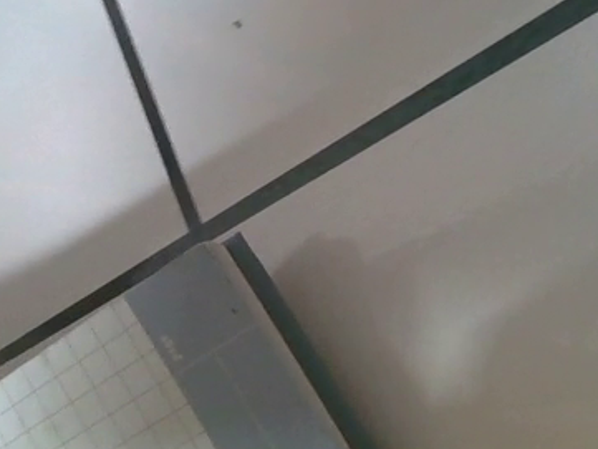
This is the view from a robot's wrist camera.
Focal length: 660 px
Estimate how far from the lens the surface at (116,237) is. about 143 mm
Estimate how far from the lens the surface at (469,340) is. about 105 mm
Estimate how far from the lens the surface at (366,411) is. about 113 mm
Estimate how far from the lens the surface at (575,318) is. about 98 mm
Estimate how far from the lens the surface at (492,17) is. about 104 mm
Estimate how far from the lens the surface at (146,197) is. about 138 mm
